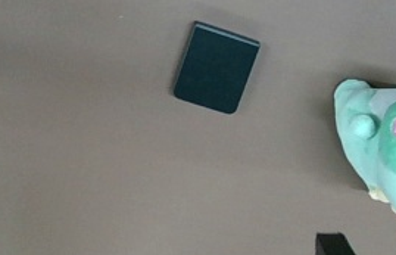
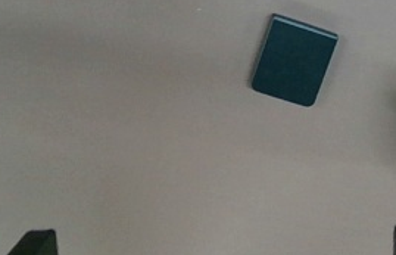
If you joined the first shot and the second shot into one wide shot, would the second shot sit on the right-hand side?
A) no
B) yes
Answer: A
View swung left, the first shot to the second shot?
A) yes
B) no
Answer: A
